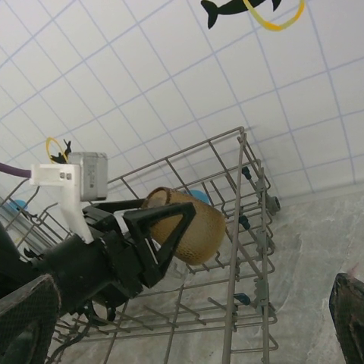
camera range to the amber tumbler located at 203,230: 12.5 inches
real distance the spot at pixel 38,333 to the amber tumbler located at 203,230: 9.5 inches
3D distance between the spot at pixel 187,121 and the spot at pixel 282,84: 6.6 inches
